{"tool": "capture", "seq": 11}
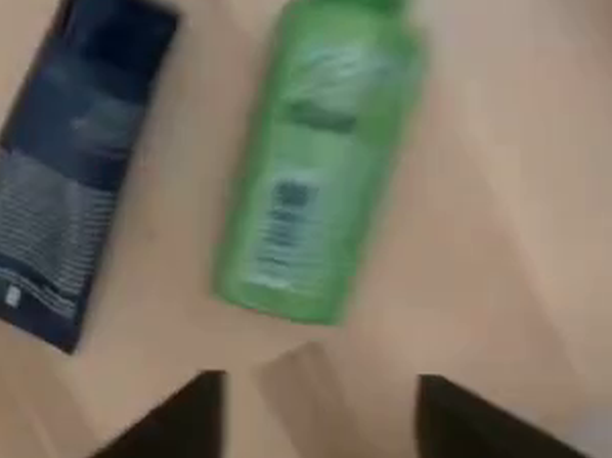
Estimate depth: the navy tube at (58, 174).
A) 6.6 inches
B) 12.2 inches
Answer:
A
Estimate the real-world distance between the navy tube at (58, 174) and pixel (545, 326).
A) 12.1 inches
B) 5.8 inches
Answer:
B
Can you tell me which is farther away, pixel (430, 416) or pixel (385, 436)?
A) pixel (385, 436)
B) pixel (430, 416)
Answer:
A
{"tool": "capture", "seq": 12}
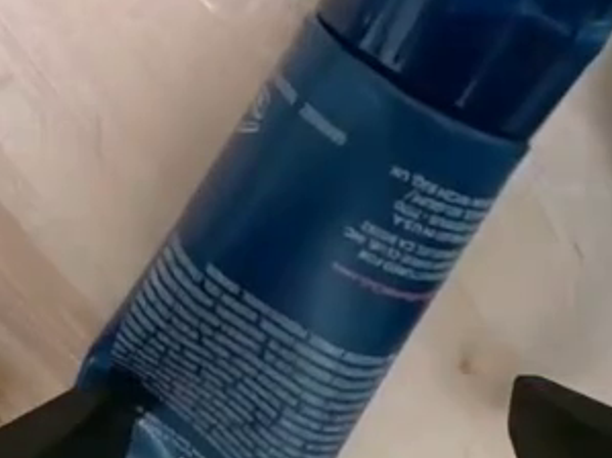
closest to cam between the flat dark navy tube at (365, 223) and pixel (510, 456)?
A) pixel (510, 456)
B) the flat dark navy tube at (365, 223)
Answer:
B
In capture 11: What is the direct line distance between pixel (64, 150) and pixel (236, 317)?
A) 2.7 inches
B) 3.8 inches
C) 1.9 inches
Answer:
A
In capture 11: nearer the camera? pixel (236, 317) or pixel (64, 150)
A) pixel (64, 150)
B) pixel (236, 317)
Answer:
A
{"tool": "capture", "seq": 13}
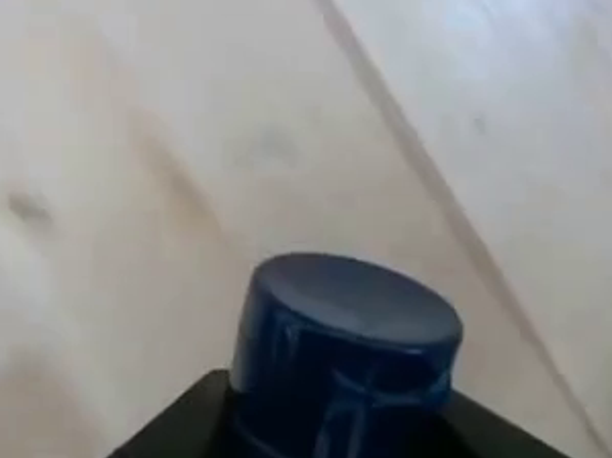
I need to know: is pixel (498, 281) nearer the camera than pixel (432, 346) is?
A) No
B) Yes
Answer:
A
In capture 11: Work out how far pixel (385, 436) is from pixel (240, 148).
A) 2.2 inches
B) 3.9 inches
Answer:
B
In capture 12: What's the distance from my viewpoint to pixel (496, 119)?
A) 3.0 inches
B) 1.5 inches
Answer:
A
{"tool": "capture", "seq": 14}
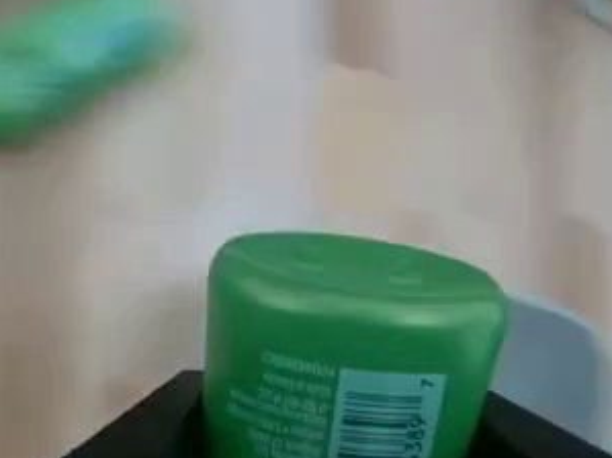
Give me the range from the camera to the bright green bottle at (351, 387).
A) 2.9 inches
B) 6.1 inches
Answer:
A
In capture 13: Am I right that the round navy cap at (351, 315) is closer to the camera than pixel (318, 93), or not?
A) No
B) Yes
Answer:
B
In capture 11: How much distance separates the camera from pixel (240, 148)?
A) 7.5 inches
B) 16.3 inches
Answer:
A
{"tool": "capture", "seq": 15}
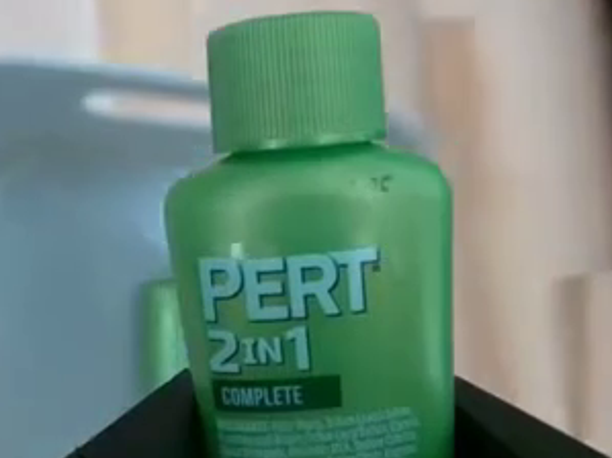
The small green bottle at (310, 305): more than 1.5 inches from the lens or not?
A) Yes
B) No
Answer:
A
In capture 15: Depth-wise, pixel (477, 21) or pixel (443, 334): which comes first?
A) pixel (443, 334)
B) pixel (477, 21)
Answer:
A
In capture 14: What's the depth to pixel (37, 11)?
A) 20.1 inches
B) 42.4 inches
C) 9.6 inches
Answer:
C
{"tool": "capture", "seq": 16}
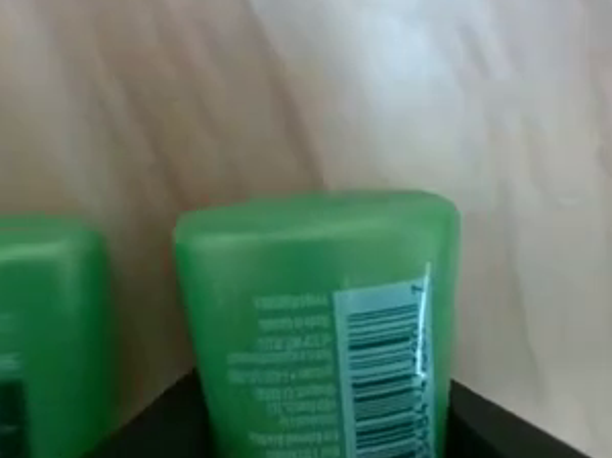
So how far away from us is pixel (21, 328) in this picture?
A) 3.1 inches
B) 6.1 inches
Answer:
A
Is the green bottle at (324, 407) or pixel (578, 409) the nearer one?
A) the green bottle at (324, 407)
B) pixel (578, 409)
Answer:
A
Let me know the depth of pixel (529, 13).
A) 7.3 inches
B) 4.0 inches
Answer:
B
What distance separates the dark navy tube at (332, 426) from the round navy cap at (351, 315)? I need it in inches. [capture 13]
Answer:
0.6 inches
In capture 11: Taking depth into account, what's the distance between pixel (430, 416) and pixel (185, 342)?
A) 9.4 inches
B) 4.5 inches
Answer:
B
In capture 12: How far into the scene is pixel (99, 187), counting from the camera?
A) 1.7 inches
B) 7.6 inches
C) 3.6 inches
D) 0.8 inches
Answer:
C
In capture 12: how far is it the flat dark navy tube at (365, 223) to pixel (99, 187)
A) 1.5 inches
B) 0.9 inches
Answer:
A
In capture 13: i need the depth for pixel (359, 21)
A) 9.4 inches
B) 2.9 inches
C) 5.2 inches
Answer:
C
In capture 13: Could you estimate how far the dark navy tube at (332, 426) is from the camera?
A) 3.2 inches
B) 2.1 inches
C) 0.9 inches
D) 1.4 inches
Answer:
A
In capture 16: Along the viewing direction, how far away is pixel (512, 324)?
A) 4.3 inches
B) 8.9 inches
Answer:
A
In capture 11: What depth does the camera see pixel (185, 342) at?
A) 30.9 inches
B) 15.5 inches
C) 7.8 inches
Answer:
C
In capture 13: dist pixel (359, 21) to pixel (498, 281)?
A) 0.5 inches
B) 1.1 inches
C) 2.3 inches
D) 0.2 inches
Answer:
C
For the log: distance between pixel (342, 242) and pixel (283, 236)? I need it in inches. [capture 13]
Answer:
0.5 inches
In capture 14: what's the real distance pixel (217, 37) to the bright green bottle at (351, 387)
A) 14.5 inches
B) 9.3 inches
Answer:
B
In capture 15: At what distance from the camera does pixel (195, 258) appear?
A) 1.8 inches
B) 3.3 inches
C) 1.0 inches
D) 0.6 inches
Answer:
B
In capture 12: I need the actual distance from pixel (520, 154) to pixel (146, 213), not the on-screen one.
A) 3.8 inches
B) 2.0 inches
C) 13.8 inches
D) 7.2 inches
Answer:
B
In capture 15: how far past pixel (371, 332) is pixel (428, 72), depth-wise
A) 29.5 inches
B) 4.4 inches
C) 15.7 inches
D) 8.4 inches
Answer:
D
